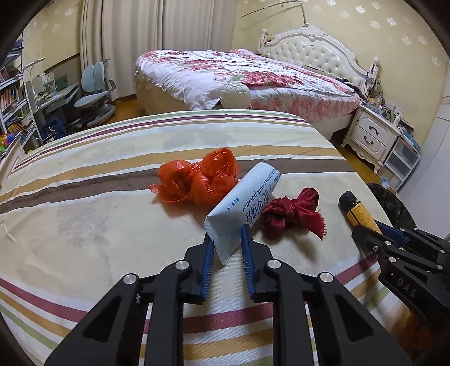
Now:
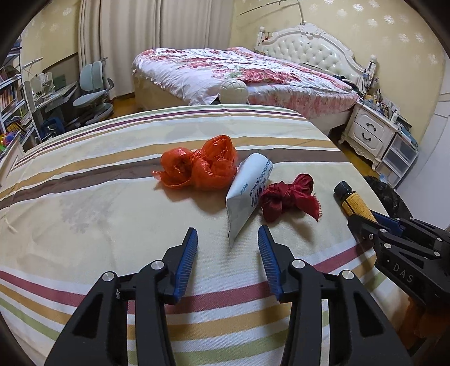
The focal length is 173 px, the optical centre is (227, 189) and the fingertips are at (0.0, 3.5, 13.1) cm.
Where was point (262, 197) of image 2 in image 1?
[264, 214]
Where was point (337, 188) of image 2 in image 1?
[342, 198]
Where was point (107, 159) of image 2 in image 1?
[104, 168]
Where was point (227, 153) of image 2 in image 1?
[228, 168]
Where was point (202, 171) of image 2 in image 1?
[202, 188]
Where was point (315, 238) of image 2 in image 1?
[319, 257]
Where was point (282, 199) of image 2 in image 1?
[285, 216]
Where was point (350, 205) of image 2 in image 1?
[354, 215]
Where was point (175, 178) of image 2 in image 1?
[173, 193]
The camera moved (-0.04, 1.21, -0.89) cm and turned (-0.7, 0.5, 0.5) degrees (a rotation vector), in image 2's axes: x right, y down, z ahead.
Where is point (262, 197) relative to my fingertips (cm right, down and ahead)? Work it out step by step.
In image 1: (264, 214)
Lens distortion: too large to triangulate
Estimated depth ≈ 14.1 cm
Right of the camera = (x - centre x) × depth / focal length = (262 - 227) × 14.1 / 173 = 2.9 cm
Down from the camera = (y - centre y) × depth / focal length = (197 - 189) × 14.1 / 173 = 0.7 cm
From the fingertips = (right, down, depth) - fingertips = (2.9, 0.7, 14.1) - (0.0, 3.5, 13.1) = (2.9, -2.8, 1.0) cm
Between the fingers? no
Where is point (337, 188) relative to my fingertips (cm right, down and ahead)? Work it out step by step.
In image 1: (342, 198)
Lens distortion: too large to triangulate
Estimated depth ≈ 16.8 cm
Right of the camera ≈ 12.5 cm
Down from the camera ≈ -0.1 cm
From the fingertips = (right, down, depth) - fingertips = (12.5, -0.1, 16.8) - (0.0, 3.5, 13.1) = (12.5, -3.6, 3.7) cm
Between the fingers? no
